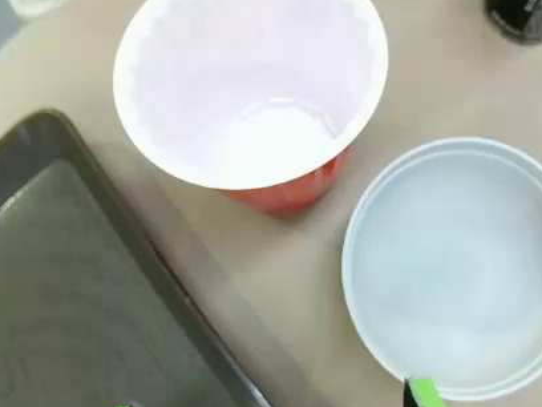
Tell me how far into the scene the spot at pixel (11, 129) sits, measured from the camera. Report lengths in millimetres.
Looks like 267 millimetres.

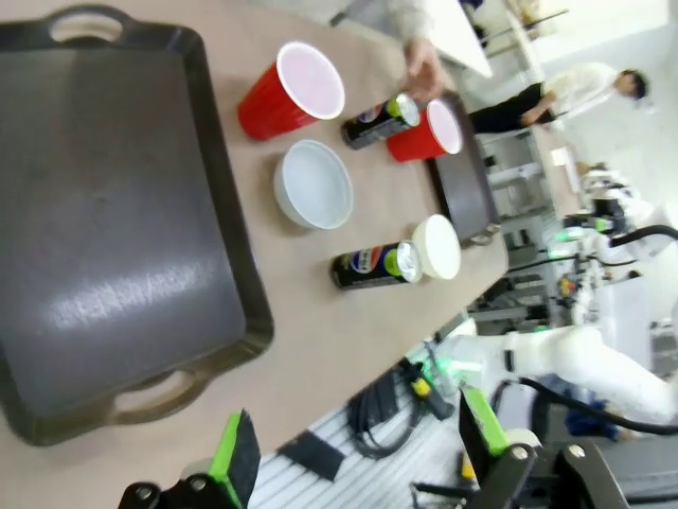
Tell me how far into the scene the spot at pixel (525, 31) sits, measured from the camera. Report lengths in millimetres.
Looks like 2606 millimetres.

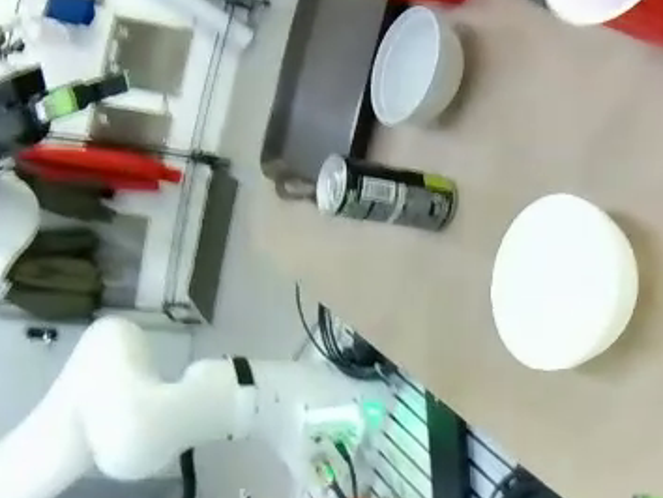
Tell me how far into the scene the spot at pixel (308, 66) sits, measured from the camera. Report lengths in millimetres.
Looks like 864 millimetres.

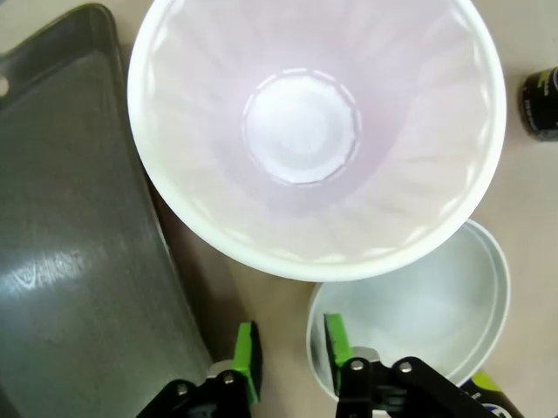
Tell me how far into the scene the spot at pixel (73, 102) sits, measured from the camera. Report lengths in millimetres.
Looks like 149 millimetres.

